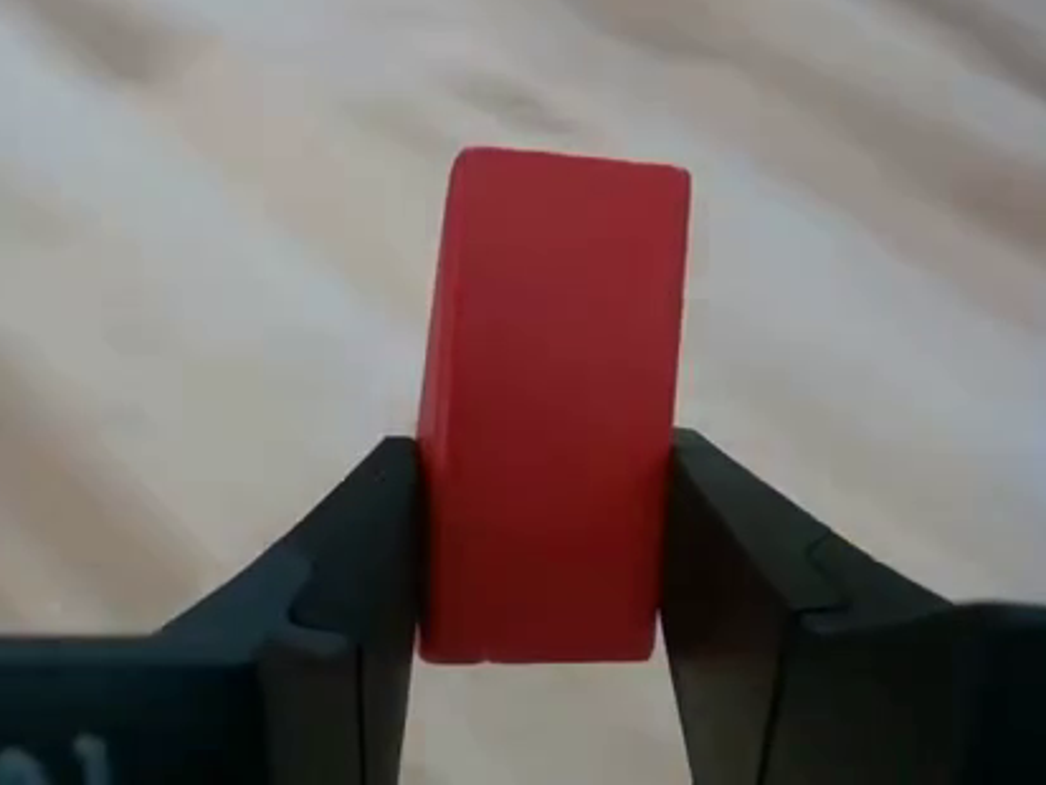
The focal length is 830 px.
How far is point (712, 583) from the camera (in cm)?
7.2
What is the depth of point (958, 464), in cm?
22.7
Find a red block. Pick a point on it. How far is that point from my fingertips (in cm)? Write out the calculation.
Where the fingertips would meet: pixel (517, 474), depth ≈ 10.9 cm
Red block: pixel (553, 353), depth ≈ 9.4 cm
Ahead = object depth − fingertip depth = 9.4 − 10.9 = -1.5 cm
Right of the fingertips ≈ 0.3 cm
Down from the fingertips ≈ -1.6 cm
Distance = √(ahead² + right² + down²) = √((-1.5)² + 0.3² + (-1.6)²) = 2.2 cm
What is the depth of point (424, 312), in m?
0.26
